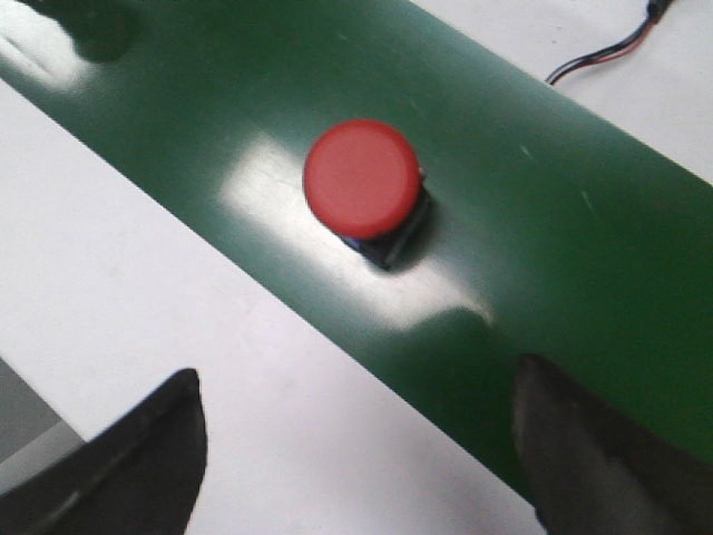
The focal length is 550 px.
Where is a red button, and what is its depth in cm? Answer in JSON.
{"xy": [362, 175], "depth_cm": 15.5}
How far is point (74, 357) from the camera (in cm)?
33.7
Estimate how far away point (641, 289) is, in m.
0.23
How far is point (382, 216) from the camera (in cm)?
15.2
